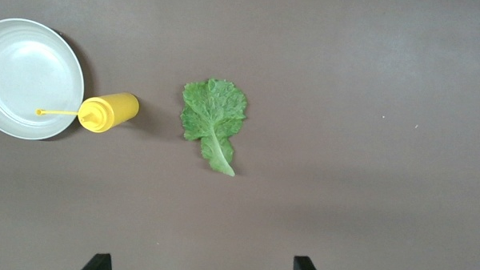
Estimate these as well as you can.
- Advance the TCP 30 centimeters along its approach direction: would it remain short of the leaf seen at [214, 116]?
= Yes.
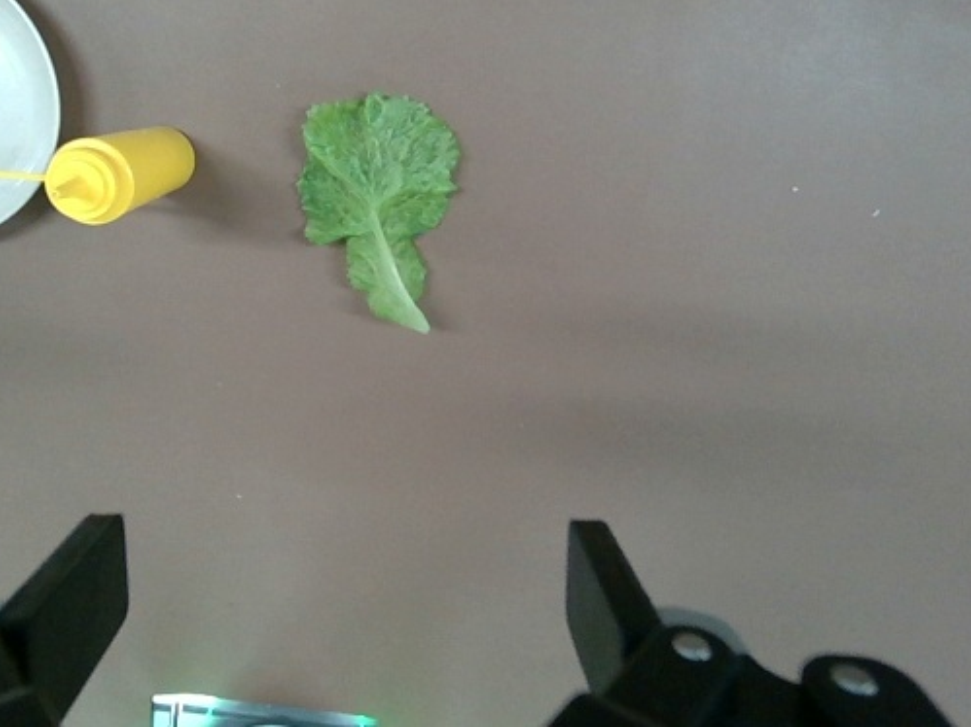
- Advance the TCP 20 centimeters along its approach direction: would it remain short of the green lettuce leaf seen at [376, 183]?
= Yes.
